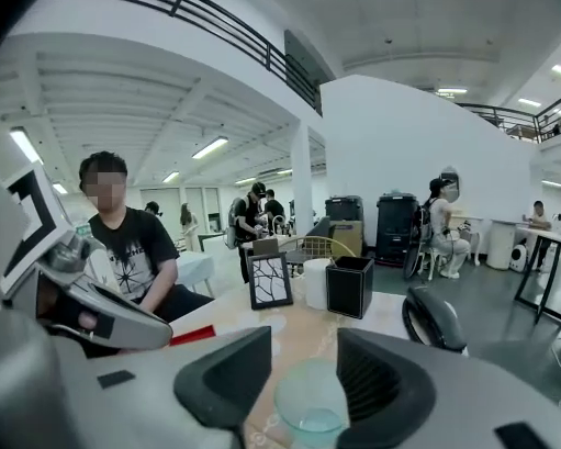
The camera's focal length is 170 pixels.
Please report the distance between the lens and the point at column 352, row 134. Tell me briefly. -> 2.68 m or so.
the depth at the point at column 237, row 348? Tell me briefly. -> It's roughly 0.07 m from the lens.
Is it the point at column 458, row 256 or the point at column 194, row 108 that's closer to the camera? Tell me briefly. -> The point at column 458, row 256, by the look of it.
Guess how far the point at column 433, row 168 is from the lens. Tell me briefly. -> 1.95 m, roughly.
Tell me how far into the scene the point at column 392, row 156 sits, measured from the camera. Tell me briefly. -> 2.31 m.
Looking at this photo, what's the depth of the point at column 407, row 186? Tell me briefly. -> It's about 2.20 m away.
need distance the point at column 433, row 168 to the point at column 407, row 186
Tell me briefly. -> Around 0.52 m, point to point.
